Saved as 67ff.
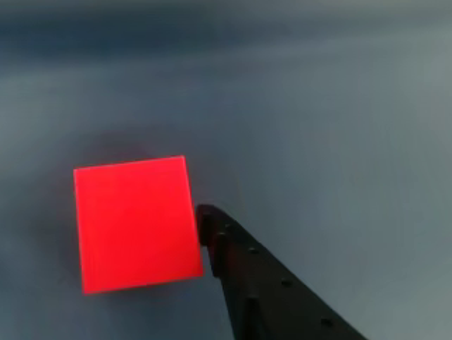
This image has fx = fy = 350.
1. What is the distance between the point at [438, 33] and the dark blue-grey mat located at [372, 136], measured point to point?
approximately 2.3in
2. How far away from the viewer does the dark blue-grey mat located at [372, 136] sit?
approximately 5.8in
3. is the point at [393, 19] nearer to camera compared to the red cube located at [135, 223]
no
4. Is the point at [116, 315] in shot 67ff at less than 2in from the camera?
no
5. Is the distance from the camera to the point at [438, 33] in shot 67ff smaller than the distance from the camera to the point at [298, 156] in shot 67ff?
no
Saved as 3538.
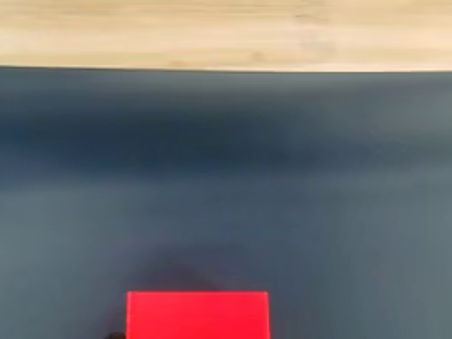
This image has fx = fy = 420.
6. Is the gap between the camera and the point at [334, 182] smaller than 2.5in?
no
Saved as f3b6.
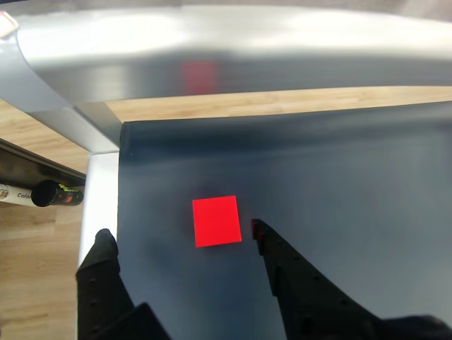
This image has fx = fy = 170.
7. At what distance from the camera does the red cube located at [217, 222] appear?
approximately 4.5in
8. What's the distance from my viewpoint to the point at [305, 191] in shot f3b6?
approximately 6.2in
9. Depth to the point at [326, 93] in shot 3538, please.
approximately 6.2in
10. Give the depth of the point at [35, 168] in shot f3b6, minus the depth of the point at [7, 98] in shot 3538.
19.6in
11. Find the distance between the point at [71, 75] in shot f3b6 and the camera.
approximately 3.2in
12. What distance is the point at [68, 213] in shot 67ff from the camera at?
approximately 4.3in
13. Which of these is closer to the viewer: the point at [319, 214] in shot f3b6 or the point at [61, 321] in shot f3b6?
the point at [319, 214] in shot f3b6
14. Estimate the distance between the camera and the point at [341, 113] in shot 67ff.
approximately 5.7in
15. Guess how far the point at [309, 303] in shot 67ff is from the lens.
approximately 3.5in
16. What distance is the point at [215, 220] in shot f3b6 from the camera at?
approximately 4.5in
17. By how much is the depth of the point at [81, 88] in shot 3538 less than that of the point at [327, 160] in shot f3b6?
1.1in
